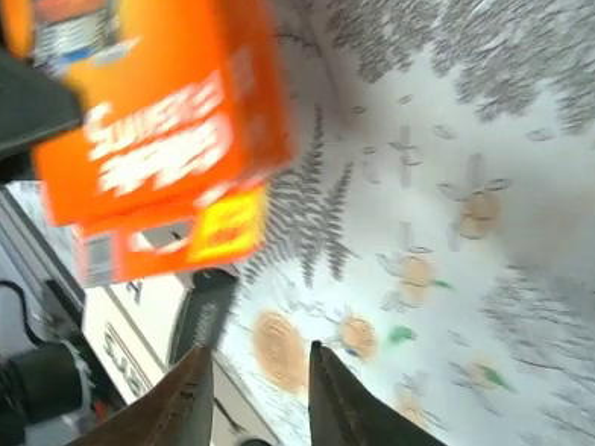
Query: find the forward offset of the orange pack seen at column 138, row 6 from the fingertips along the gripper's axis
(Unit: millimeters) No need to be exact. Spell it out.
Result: Ninety-five millimetres
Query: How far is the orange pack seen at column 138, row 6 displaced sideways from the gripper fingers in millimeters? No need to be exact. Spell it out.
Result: Thirty-seven millimetres to the left
